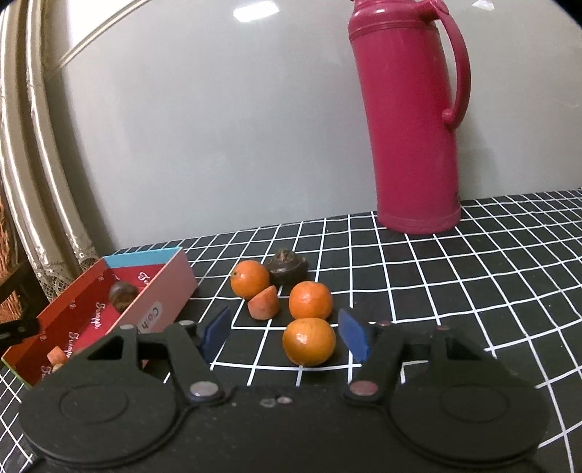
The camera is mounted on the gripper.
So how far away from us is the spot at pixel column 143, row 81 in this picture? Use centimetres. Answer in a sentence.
The estimated depth of the spot at pixel column 143, row 81 from the camera is 40.9 cm.
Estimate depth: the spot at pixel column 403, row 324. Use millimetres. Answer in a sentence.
Measured from the camera, the spot at pixel column 403, row 324 is 206 mm away.
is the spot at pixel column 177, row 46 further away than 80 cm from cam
No.
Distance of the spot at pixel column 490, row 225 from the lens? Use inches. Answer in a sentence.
The camera is separated from the spot at pixel column 490, row 225 by 11.9 in.
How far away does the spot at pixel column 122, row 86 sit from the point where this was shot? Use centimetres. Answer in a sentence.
Looking through the camera, the spot at pixel column 122, row 86 is about 41.7 cm away.
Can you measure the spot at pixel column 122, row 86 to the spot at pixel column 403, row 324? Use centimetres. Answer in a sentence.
A string stretched from the spot at pixel column 122, row 86 to the spot at pixel column 403, row 324 would measure 63.7 cm.
